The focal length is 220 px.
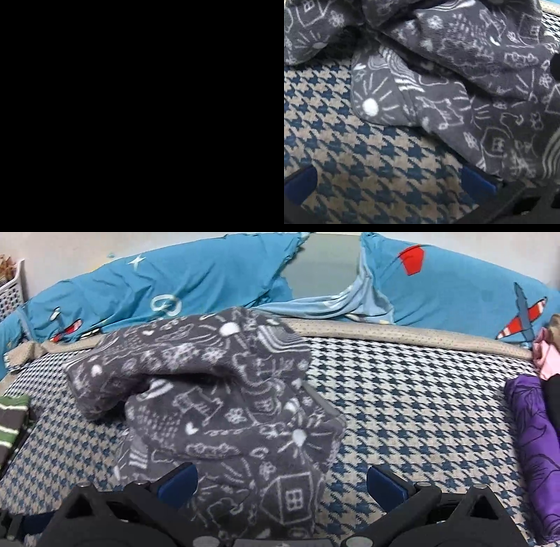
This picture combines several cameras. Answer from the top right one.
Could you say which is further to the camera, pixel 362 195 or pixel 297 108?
pixel 297 108

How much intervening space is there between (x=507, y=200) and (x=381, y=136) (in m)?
0.148

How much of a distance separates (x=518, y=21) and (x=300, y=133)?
9.88 inches

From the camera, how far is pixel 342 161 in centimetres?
18.6

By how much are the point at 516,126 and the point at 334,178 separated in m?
0.175

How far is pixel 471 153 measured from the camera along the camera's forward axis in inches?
6.82

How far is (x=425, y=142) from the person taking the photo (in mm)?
206

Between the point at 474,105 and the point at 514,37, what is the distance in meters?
0.083

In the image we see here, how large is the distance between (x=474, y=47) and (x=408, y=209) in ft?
0.447

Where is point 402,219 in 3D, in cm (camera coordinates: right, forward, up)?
(-1.3, 15.7, -8.3)

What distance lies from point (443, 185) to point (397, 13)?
0.151 metres

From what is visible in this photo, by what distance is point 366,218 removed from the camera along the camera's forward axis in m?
0.156

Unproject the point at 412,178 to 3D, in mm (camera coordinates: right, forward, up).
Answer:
(-8, 181, -56)

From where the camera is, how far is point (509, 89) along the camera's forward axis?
0.200m

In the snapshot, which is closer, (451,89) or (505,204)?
(505,204)

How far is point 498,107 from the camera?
0.724ft

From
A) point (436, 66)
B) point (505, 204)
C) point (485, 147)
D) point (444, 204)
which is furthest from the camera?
point (436, 66)

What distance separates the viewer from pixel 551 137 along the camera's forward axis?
185 millimetres

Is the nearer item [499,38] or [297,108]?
[499,38]

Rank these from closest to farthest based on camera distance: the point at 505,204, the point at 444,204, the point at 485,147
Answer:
1. the point at 505,204
2. the point at 444,204
3. the point at 485,147

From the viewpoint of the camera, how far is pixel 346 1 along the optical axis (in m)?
0.170

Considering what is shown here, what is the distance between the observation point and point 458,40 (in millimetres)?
165

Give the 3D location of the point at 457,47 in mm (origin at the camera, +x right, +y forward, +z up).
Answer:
(29, 169, 50)
